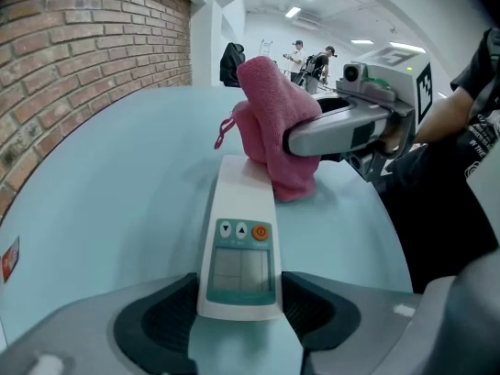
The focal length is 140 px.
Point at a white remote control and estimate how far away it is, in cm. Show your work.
Position in the image: (240, 242)
Edges: (205, 238), (277, 238)
Span in the image = 277 − 205 = 72 px
Actual span ≈ 5.5 cm
Depth = focal length × actual span / span in the image = 140 × 5.5 / 72 = 10.7 cm
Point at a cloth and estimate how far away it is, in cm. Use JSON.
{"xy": [273, 126], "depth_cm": 9.4}
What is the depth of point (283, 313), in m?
0.09
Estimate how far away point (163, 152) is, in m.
0.18
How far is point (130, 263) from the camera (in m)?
0.10
